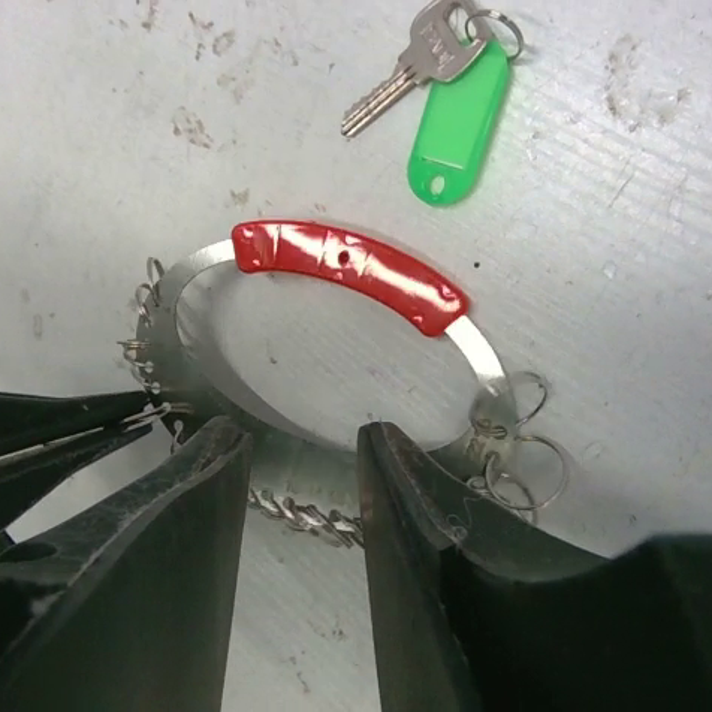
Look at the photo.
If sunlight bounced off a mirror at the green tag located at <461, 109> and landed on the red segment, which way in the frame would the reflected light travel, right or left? Left.
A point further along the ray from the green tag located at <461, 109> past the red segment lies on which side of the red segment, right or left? Left.
